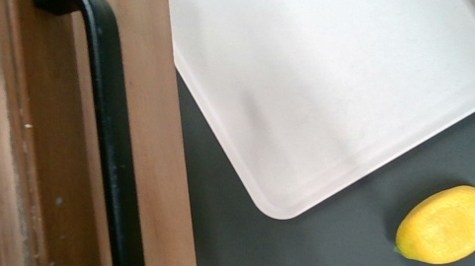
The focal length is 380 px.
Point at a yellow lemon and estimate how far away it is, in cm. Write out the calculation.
Location: (445, 225)
Endpoints: (431, 195), (460, 259)
Size in pixels = √((460 − 431)² + (259 − 195)²) = 70 px
True size ≈ 5.7 cm
Depth = focal length × true size ÷ size in pixels = 380 × 5.7 ÷ 70 = 30.9 cm
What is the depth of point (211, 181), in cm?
42.6
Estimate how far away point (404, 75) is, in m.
0.341
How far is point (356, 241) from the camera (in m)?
0.374
